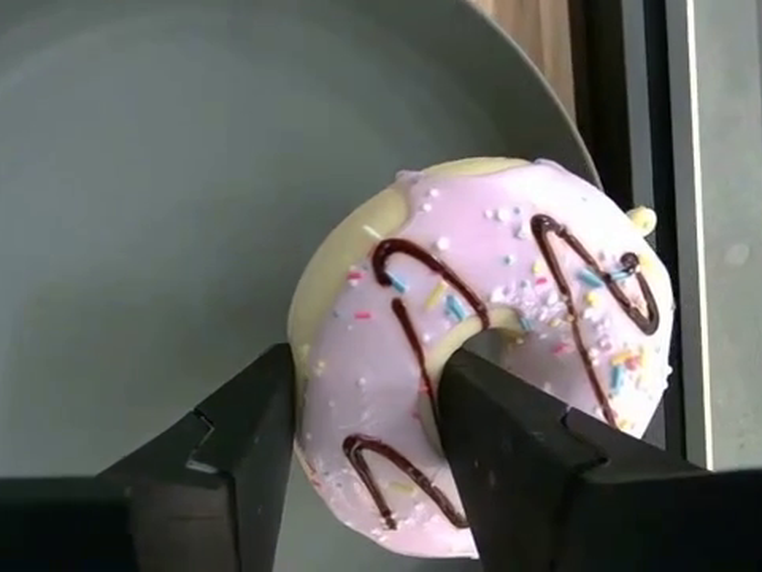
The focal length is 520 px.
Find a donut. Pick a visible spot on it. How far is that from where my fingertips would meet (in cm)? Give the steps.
Where the fingertips would meet: at (376, 372), depth ≈ 10.9 cm
Donut: at (492, 245), depth ≈ 8.9 cm
Ahead = object depth − fingertip depth = 8.9 − 10.9 = -2.0 cm
Right of the fingertips ≈ 1.8 cm
Down from the fingertips ≈ -2.5 cm
Total distance = √(ahead² + right² + down²) = √((-2.0)² + 1.8² + (-2.5)²) = 3.7 cm
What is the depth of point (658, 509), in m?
0.05
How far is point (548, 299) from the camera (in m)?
0.09
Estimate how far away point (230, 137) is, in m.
0.13
